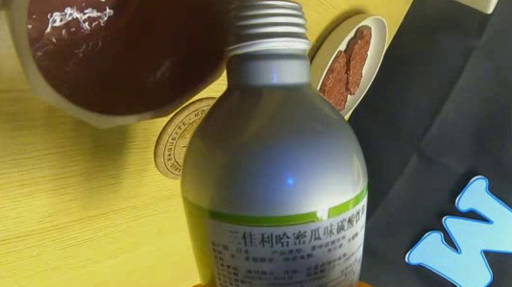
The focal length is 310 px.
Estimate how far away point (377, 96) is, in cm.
71.9
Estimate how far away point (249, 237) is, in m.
0.084
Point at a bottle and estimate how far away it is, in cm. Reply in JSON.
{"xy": [276, 189], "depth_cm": 8.1}
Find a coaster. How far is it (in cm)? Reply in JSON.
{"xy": [175, 140], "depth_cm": 29.4}
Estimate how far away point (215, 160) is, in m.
0.085
